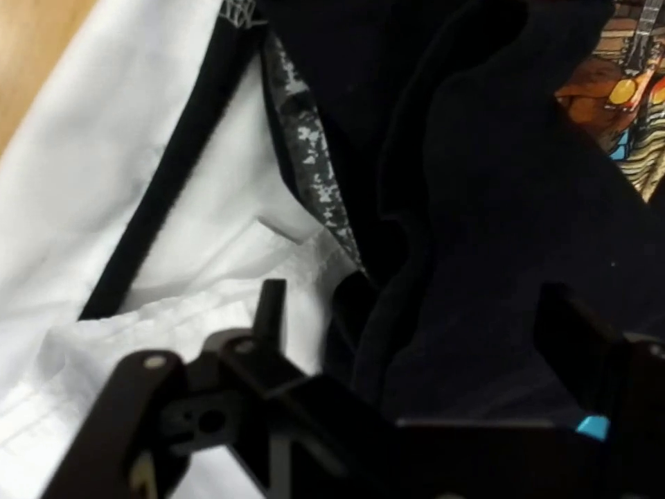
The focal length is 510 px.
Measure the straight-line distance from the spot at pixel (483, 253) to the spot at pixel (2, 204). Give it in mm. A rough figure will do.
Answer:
166
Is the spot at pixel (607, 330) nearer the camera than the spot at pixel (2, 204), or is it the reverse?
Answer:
spot at pixel (607, 330)
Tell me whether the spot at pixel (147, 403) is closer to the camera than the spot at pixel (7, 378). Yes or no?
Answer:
yes
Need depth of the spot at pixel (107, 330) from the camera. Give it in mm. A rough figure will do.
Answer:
192
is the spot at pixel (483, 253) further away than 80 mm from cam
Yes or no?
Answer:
yes
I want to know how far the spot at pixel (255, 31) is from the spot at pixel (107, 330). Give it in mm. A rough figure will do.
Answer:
122
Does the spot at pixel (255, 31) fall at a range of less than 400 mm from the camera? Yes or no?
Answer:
yes
